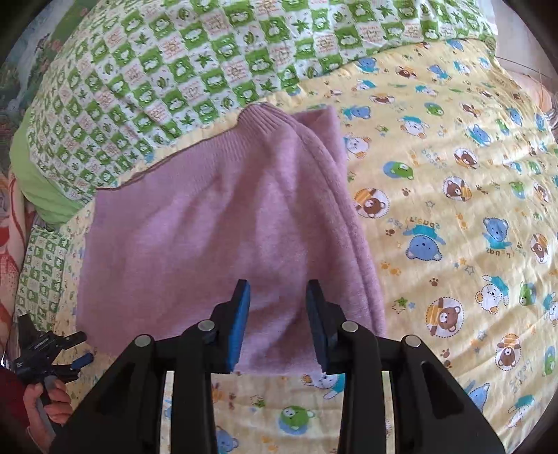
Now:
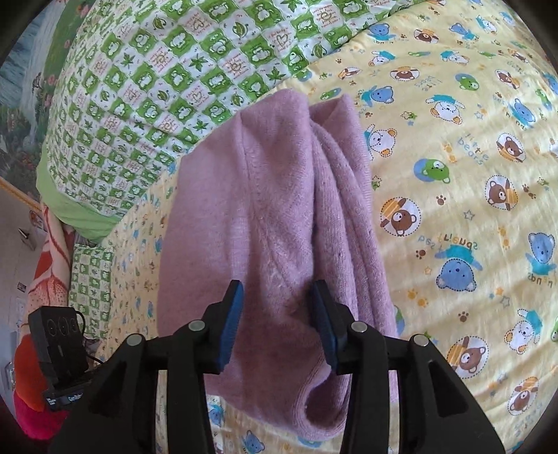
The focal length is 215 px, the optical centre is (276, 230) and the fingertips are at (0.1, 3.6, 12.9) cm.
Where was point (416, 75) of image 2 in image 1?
[391, 100]
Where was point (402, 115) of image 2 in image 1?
[376, 128]
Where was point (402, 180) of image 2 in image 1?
[373, 176]
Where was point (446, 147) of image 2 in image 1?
[411, 155]
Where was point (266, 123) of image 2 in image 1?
[264, 128]
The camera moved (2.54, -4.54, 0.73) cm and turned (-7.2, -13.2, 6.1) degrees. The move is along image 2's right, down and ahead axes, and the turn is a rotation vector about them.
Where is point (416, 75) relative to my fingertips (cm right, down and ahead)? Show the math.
Match in image 1: (391, 100)
Lens distortion: noticeable, but triangulation still works here
Without the rotation = (391, 100) rotated by (7.2, 13.2, -6.1) degrees = (461, 13)
Disparity in y = 13 - 75 = -62 px
Pixels from centre = 13 - 230 = -217 px
Depth = (focal length * move down - pixels from centre * move ahead) / disparity = (215 * (-4.54) - (-217) * 0.73) / (-62) = (-976.1 - (-158.41)) / (-62) = -817.69 / (-62) = 13.2 cm
Right of the camera: about 13.5 cm
Down from the camera: about -14.9 cm
From the fingertips = (right, down, depth) - fingertips = (13.5, -14.9, 13.2) - (0.1, 3.6, 12.9) = (13.4, -18.5, 0.3) cm
Between the fingers? no
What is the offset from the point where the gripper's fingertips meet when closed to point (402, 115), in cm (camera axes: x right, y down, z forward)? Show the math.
Match in image 1: (376, 128)
Lens distortion: noticeable, but triangulation still works here
Without the rotation = (376, 128) rotated by (7.2, 13.2, -6.1) degrees = (440, 57)
Disparity in y = 57 - 115 = -58 px
Pixels from centre = 57 - 230 = -173 px
Depth = (focal length * move down - pixels from centre * move ahead) / disparity = (215 * (-4.54) - (-173) * 0.73) / (-58) = (-976.1 - (-126.29)) / (-58) = -849.81 / (-58) = 14.7 cm
Right of the camera: about 11.2 cm
Down from the camera: about -10.3 cm
From the fingertips = (right, down, depth) - fingertips = (11.2, -10.3, 14.7) - (0.1, 3.6, 12.9) = (11.1, -13.9, 1.8) cm
Between the fingers? no
